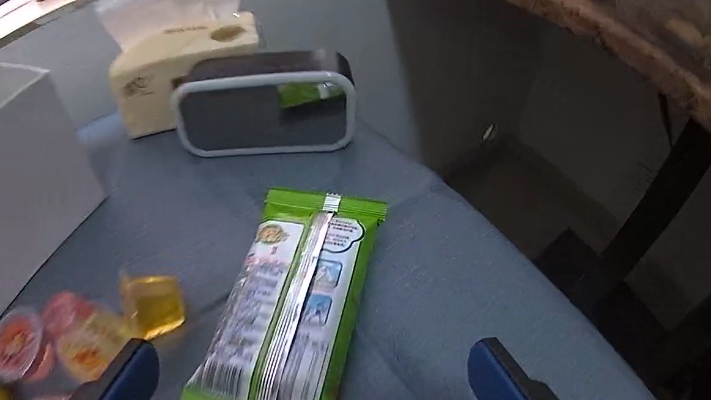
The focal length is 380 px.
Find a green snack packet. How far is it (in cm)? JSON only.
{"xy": [269, 374], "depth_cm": 16.4}
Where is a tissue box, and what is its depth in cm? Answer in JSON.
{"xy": [144, 73], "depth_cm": 27.5}
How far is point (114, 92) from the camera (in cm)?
28.2
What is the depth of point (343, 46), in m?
0.593
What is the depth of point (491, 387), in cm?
9.1
